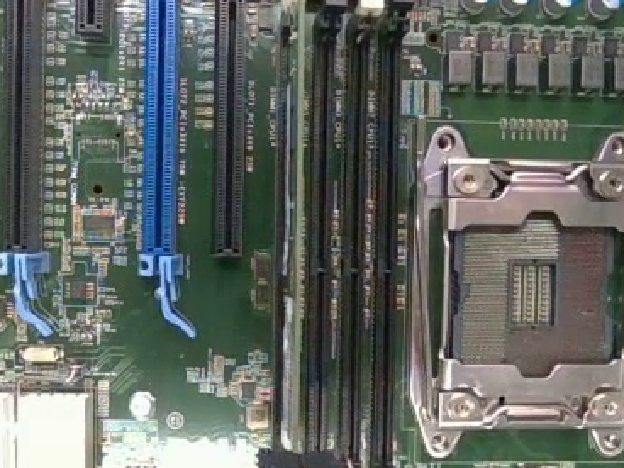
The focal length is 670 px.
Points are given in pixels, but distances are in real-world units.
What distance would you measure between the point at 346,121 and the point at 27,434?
135 mm

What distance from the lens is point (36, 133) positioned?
19.9 centimetres

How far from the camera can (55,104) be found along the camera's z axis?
0.20 metres

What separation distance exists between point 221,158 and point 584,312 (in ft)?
0.41

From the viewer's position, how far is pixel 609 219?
0.21 m

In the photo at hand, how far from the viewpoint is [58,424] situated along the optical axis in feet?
0.63

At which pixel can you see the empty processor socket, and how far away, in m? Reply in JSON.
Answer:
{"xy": [531, 294], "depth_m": 0.214}

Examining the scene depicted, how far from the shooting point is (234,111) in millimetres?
204

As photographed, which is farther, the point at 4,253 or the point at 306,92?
the point at 306,92

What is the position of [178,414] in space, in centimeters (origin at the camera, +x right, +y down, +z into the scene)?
(-4.2, 5.6, 20.4)

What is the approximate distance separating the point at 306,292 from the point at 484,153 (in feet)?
0.23

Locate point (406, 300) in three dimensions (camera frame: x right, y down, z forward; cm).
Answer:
(2.9, 2.1, 21.1)

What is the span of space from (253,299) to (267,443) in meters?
0.05

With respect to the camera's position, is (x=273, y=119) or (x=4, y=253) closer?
(x=4, y=253)

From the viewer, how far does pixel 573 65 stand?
0.22m

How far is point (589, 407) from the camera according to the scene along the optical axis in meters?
0.21

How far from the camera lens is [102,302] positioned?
0.20 metres
